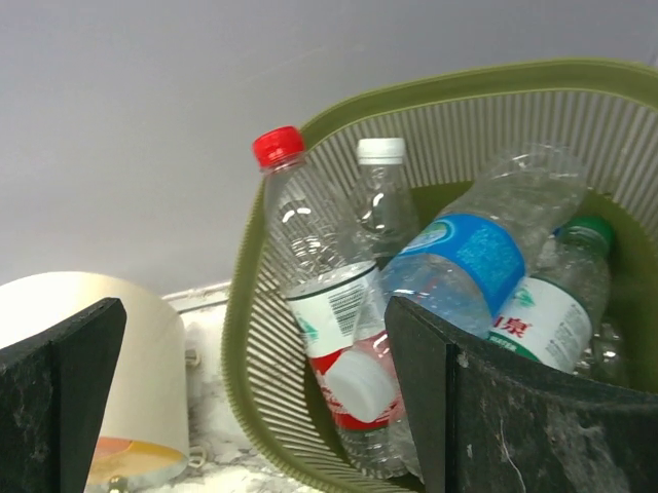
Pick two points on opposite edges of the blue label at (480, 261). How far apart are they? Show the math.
Physical span ≈ 5.4 cm
Edge pixels: (427, 227), (516, 284)
Span in pixels = sqrt((516 - 427)^2 + (284 - 227)^2) = 106 px
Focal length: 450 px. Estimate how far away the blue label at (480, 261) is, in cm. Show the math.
Depth = focal length * physical span / span in pixels = 450 * 5.4 / 106 = 22.9 cm
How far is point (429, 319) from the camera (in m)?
0.116
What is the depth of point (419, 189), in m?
0.377
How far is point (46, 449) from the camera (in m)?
0.098
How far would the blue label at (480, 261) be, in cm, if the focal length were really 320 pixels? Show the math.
Depth = focal length * physical span / span in pixels = 320 * 5.4 / 106 = 16.3 cm
